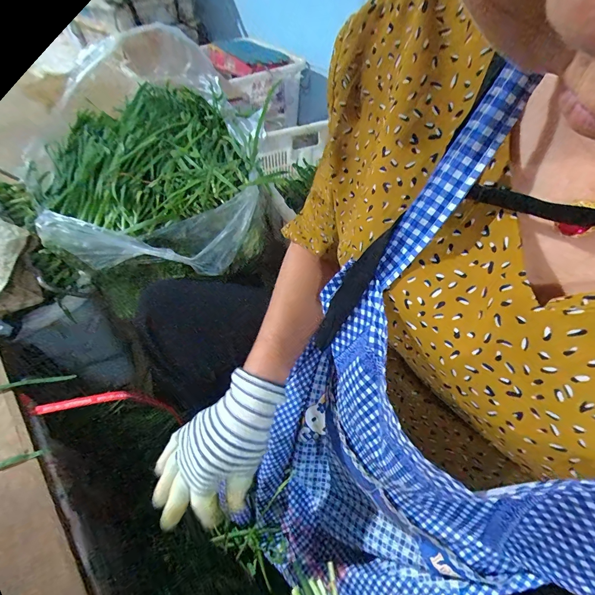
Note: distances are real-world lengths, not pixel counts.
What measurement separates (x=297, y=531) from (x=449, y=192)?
1.470 feet

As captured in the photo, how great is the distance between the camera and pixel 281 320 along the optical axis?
1.185 ft

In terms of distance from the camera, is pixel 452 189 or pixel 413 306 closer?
pixel 452 189

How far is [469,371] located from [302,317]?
21.0 centimetres

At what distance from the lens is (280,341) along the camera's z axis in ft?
1.164

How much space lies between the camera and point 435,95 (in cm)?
18.7

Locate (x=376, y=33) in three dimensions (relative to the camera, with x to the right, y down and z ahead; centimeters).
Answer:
(5.1, -17.1, 21.5)

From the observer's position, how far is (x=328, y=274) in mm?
370

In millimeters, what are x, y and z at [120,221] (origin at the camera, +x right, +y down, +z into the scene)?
(-279, -120, 523)

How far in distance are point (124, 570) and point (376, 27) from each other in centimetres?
63.9

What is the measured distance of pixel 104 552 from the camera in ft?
1.419

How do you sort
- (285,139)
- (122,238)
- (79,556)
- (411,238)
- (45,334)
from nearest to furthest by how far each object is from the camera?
(411,238), (79,556), (122,238), (45,334), (285,139)

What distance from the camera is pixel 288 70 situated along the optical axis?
1.424 m

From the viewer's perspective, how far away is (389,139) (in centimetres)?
20.0

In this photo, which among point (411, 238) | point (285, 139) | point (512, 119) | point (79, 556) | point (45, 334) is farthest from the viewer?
point (285, 139)

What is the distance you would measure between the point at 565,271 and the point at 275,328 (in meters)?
0.254

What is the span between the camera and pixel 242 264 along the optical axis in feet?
2.155

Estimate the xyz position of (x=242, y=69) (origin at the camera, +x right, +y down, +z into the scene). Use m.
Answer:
(-0.258, -1.070, 1.553)

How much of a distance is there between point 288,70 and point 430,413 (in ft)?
5.228

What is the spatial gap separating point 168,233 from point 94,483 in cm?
37.5

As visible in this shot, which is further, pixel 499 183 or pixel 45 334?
pixel 45 334

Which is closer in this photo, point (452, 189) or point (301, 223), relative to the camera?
point (452, 189)

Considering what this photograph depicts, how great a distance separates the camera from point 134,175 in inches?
22.57
